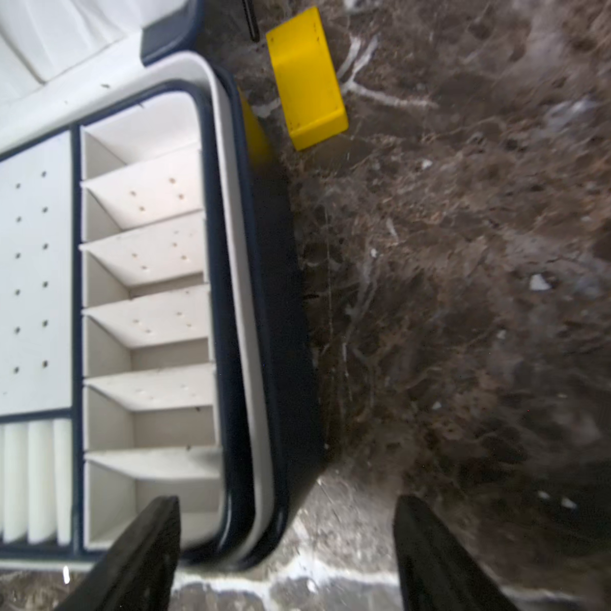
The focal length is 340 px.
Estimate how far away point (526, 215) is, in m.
0.144
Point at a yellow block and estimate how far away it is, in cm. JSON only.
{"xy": [308, 85], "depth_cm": 16.8}
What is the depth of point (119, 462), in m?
0.112
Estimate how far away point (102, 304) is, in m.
0.123
